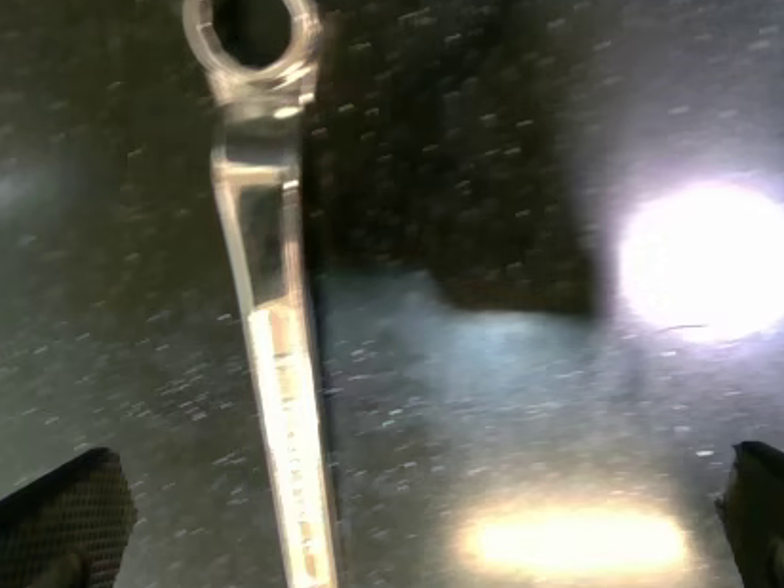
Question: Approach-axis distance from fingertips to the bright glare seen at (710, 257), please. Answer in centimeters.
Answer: 4.4cm in the pointing direction.

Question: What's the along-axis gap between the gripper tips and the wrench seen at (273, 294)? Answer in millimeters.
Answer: 40mm ahead.

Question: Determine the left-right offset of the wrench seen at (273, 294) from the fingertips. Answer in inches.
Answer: Roughly 1.2in left for the wrench seen at (273, 294).

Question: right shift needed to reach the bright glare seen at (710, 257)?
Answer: yes

